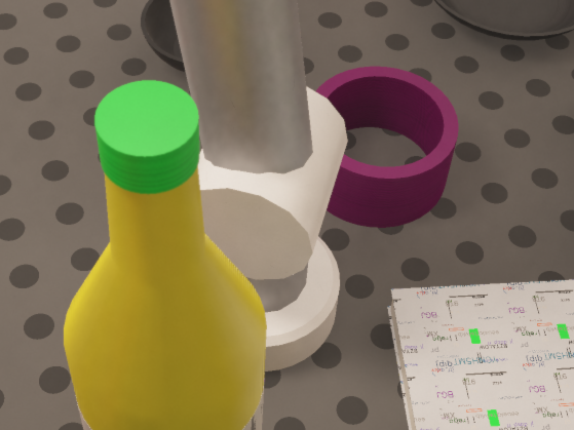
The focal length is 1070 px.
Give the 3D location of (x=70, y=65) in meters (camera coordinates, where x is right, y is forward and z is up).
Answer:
(-0.151, 0.746, 0.104)

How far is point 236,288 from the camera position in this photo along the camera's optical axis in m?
0.38

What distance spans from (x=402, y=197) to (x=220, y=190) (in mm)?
186

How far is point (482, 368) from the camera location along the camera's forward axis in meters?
0.59

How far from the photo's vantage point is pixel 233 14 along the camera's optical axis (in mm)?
423

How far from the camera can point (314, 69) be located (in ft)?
2.47

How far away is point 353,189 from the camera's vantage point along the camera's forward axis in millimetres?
645

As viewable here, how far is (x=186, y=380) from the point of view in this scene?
372 mm

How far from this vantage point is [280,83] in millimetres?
459

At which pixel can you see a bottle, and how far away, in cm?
(163, 313), 35.7 cm

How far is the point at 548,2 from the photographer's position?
0.80 m

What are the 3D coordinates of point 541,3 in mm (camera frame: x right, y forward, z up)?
(190, 800, 157)
